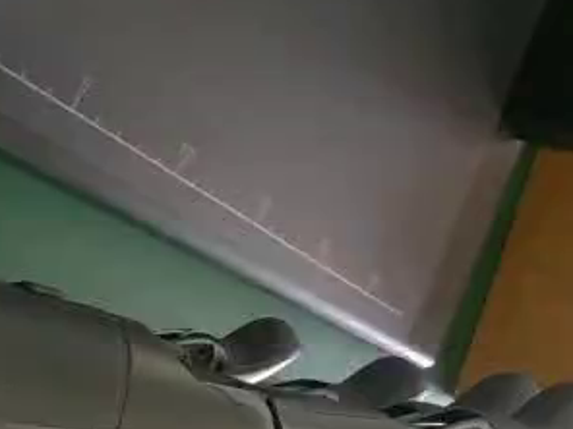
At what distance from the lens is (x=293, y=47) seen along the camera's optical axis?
0.33 m

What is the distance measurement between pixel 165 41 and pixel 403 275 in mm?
201

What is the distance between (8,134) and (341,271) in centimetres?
18.0

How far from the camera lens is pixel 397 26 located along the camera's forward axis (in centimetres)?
37.3

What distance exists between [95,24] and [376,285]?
0.20 m

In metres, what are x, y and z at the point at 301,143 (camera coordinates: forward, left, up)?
(0.345, -0.007, 0.029)

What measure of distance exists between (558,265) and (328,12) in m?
0.29

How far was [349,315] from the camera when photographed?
1.314ft

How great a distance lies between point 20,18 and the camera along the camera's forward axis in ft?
0.79

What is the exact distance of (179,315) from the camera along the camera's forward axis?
1.149ft

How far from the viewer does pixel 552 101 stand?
450 millimetres

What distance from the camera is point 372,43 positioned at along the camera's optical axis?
362mm

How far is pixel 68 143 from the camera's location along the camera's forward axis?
0.26m

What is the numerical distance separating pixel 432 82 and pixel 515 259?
0.679 feet

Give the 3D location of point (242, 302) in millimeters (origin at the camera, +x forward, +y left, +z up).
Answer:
(374, 18, -38)

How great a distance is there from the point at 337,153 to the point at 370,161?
0.087 ft

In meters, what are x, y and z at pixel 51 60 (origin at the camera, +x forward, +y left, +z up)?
(0.250, 0.067, 0.045)

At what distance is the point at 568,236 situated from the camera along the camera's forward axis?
54.8 centimetres
